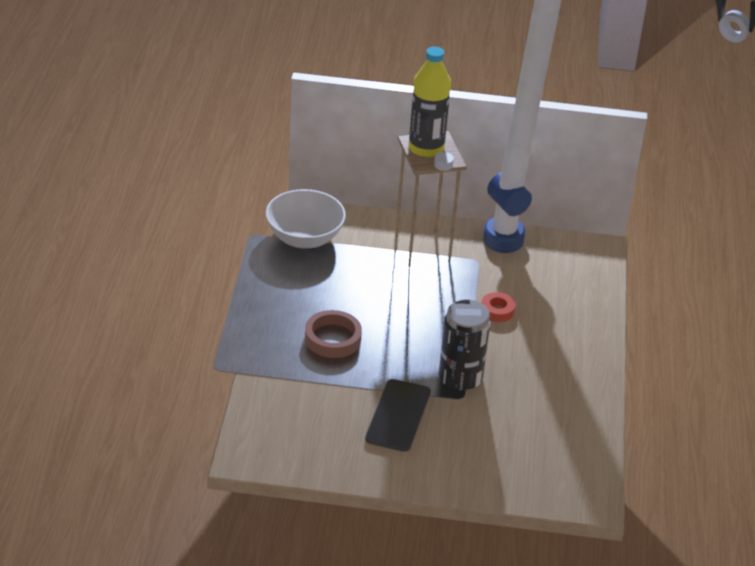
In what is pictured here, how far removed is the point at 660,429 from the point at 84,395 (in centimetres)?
133.0

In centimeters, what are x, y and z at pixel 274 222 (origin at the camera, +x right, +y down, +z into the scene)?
(-19.2, -11.4, 328.1)

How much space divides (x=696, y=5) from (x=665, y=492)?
2.177 m

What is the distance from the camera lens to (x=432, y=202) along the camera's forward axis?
3536 millimetres

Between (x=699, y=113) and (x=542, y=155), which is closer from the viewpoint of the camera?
(x=542, y=155)

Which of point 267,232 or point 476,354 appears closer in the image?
point 476,354

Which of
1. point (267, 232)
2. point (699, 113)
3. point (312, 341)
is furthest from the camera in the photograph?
point (699, 113)

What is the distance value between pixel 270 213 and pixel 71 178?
1540 mm

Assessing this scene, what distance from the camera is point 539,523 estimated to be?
109.29 inches

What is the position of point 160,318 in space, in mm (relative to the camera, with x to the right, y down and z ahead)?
(-527, 87, 4256)

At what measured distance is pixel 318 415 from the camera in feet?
9.584

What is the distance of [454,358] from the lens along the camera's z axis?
9.647 ft

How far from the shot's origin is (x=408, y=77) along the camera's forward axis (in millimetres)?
5152

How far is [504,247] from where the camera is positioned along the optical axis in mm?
3274

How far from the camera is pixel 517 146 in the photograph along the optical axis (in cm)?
315.3

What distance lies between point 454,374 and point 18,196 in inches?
78.47

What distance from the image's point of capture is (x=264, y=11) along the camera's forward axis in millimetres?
5393
